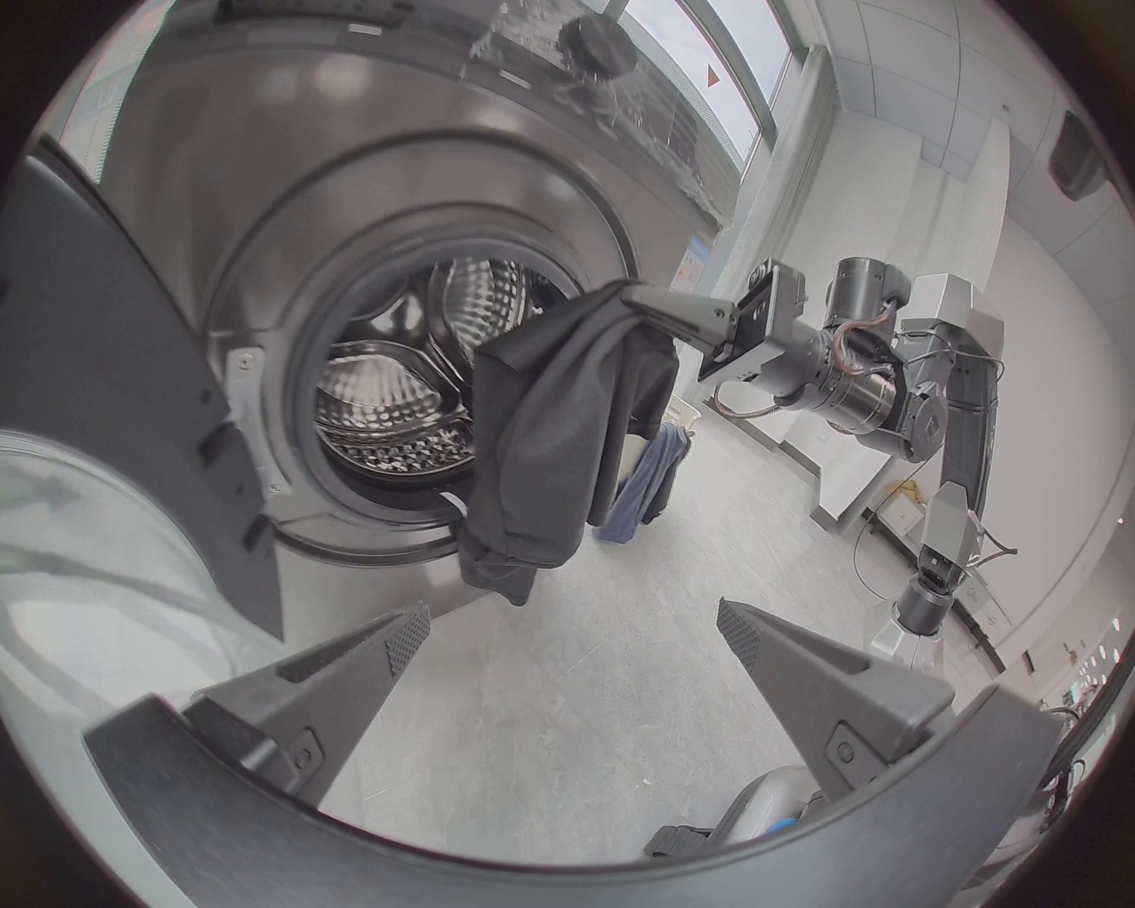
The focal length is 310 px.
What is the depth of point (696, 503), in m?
1.191
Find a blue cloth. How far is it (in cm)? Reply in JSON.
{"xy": [644, 479], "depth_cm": 74.5}
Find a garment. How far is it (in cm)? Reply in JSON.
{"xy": [550, 427], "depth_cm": 18.5}
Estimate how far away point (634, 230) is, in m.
0.258
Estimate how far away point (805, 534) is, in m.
1.313
